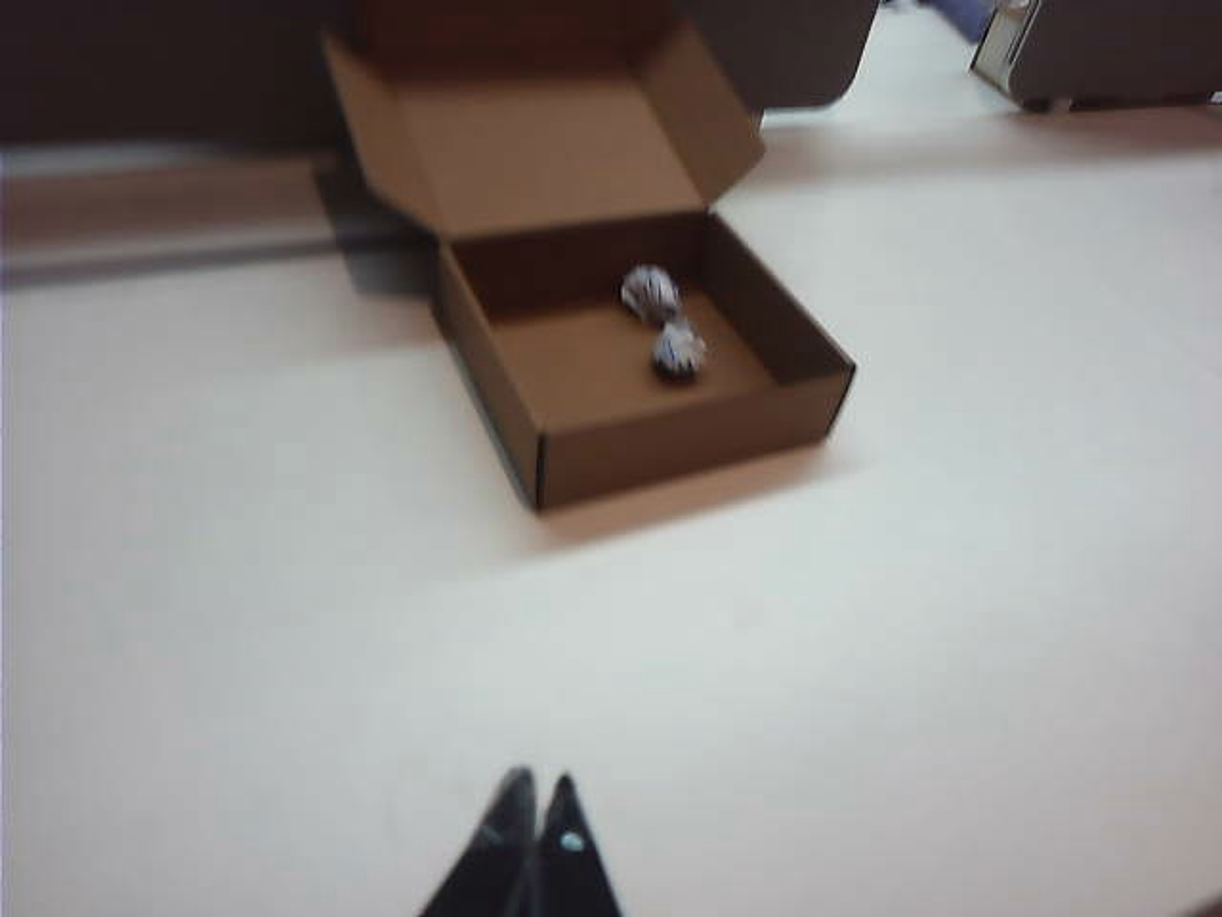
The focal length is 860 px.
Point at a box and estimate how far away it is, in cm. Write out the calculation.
Pixel: (566, 138)
Edge pixels: (439, 286), (759, 156)
Apparent span = sqrt((759 - 439)^2 + (286 - 156)^2) = 345 px
Real span: about 24.7 cm
Distance = focal length * real span / apparent span = 860 * 24.7 / 345 = 61.6 cm
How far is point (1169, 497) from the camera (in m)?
0.562
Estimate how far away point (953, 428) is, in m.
0.585
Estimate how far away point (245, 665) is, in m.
0.406
